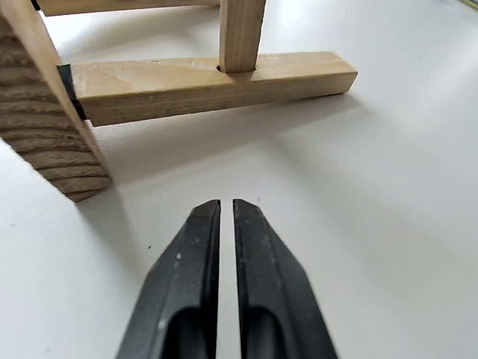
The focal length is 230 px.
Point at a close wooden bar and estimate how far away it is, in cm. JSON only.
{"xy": [116, 93], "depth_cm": 12.0}
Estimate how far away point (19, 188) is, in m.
0.122
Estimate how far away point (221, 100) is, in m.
0.151
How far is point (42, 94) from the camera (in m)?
0.079
